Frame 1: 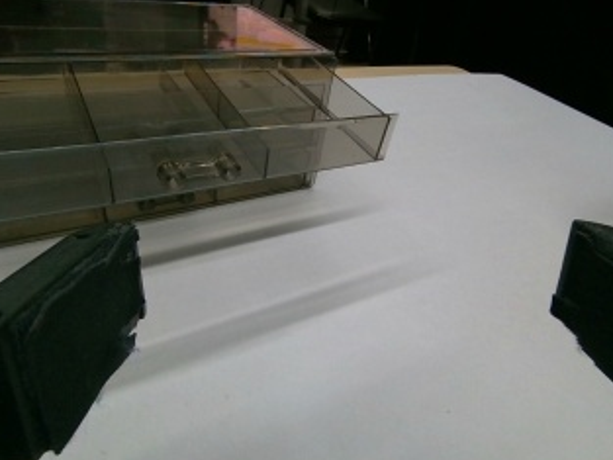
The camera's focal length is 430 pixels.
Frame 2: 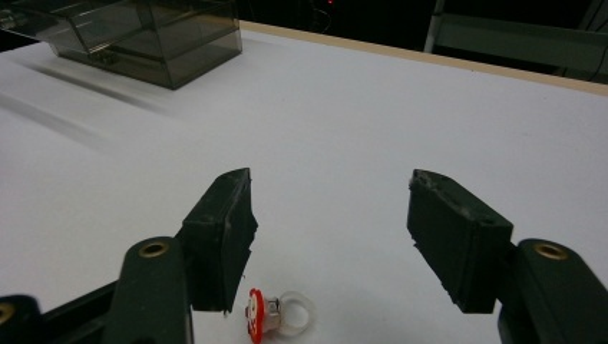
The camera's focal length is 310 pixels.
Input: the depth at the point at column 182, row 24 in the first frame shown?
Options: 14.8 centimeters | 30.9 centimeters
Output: 30.9 centimeters
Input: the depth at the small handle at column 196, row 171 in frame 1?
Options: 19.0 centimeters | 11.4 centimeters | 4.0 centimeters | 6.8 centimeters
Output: 19.0 centimeters
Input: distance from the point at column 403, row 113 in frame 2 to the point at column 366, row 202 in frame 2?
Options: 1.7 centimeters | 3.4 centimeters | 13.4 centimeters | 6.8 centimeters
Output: 13.4 centimeters
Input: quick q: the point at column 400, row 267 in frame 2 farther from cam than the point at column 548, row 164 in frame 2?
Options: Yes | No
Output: No
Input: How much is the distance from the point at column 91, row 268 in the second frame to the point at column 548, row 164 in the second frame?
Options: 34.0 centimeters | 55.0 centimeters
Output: 34.0 centimeters
